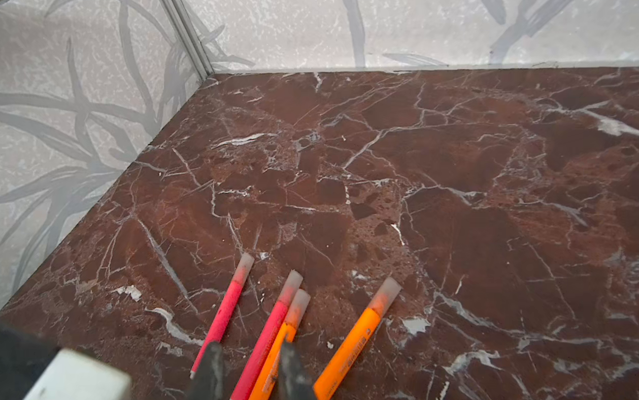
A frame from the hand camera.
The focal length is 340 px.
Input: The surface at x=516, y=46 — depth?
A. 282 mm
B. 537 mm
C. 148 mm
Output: B
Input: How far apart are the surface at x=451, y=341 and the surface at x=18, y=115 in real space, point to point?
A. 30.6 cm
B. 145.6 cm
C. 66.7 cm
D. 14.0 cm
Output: C
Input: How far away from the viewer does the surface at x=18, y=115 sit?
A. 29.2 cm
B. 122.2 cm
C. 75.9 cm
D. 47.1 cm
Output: D
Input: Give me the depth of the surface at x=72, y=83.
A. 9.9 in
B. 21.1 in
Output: B
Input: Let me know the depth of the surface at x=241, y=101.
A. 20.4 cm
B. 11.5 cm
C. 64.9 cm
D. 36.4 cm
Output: C
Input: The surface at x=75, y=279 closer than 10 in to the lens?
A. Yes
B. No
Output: B
